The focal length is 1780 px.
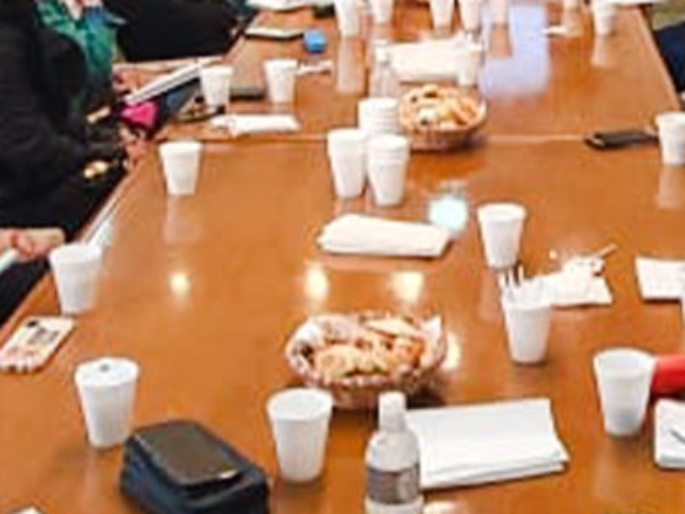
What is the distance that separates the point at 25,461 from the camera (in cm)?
214

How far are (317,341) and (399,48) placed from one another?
246cm

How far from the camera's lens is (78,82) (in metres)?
4.55

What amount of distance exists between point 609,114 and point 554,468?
1.96 metres

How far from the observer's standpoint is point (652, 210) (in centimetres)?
306

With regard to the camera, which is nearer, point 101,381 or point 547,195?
point 101,381

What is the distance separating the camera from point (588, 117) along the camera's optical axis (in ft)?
12.6

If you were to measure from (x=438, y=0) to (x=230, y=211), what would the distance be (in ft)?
6.90

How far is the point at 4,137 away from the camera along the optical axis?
13.1 ft

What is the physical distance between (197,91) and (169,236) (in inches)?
63.6

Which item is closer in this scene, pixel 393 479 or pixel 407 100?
pixel 393 479

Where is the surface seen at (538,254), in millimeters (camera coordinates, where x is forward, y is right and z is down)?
(2806, 312, -5)

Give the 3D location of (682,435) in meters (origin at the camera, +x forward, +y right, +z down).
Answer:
(2.08, 0.40, 0.21)

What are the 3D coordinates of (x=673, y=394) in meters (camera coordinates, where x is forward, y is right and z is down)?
(2.22, 0.41, 0.17)

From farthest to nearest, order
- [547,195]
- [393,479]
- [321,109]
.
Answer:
[321,109], [547,195], [393,479]

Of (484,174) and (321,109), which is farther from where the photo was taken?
(321,109)

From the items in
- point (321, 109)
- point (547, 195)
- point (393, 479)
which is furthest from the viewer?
point (321, 109)

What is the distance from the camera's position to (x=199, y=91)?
446 cm

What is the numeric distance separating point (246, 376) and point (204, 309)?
11.9 inches

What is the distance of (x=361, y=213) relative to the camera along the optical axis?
3097mm

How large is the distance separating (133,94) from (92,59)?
0.15 metres

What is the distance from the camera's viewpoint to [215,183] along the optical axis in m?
3.39

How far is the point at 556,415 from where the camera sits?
218cm
